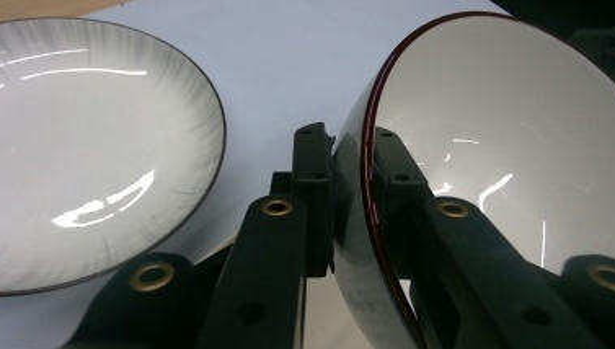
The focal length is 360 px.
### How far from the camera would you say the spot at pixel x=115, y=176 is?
8.7 inches.

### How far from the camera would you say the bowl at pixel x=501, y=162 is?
5.4 inches.

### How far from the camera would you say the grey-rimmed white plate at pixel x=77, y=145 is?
8.9 inches.

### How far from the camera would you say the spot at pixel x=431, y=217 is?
2.6 inches.

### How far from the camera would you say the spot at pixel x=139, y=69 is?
9.9 inches.

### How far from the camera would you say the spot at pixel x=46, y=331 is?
6.9 inches.

